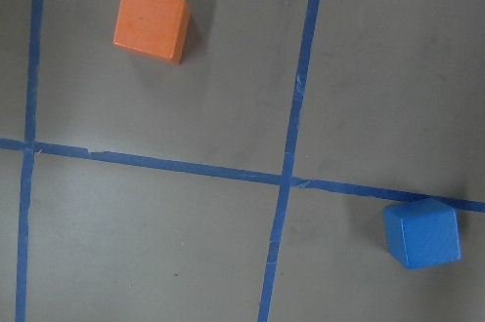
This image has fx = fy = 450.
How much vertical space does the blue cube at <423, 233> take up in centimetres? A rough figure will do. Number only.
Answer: 5
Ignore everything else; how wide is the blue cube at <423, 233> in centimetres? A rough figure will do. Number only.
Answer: 6
